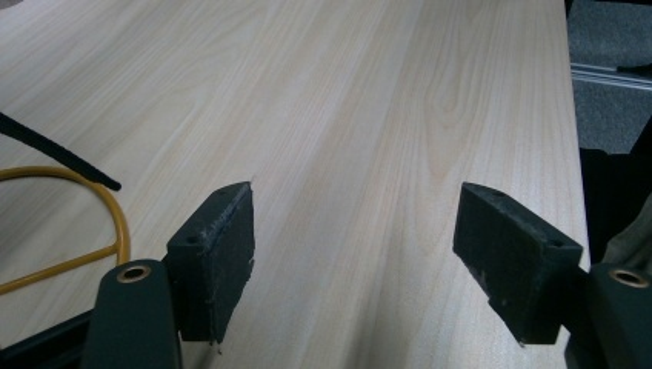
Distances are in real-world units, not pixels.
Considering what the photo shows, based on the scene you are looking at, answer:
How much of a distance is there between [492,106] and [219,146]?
0.166 metres

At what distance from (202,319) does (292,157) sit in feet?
0.412

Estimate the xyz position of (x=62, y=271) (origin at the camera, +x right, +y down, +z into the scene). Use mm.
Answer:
(-125, 42, 157)

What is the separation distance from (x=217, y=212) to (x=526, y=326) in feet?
0.245

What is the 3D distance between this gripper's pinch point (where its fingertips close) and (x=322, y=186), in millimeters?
64

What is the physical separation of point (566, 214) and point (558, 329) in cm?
10.6

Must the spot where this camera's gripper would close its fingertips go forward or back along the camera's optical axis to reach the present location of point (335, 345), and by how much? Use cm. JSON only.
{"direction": "forward", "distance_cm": 1.9}

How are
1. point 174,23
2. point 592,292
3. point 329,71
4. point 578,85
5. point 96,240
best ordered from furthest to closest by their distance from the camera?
point 578,85, point 174,23, point 329,71, point 96,240, point 592,292

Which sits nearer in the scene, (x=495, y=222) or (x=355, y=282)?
(x=495, y=222)

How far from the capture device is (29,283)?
15.5 cm

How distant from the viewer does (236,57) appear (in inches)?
9.73

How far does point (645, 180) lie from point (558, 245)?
1.000 feet

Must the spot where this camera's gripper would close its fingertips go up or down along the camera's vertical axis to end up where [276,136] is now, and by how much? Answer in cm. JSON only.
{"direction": "up", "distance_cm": 3.5}

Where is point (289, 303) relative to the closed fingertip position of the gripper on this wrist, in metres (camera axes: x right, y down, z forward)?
(-0.025, 0.044, 0.029)

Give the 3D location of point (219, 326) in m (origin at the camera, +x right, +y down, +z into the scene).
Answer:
(-0.023, 0.031, 0.073)

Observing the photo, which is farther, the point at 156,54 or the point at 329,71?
the point at 156,54

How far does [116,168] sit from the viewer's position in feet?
0.633

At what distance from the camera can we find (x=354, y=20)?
0.871 ft

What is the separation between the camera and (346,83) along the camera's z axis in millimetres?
221

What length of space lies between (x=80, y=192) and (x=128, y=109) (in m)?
0.067

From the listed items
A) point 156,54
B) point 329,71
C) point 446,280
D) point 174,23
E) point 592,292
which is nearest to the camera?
point 592,292

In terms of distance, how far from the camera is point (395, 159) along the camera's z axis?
0.599 ft

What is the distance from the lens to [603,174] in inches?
11.36

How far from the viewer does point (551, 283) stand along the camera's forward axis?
2.73 inches

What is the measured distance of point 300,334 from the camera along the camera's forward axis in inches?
5.28

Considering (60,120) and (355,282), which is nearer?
(355,282)

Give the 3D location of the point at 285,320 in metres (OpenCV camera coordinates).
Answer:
(-0.016, 0.057, 0.138)
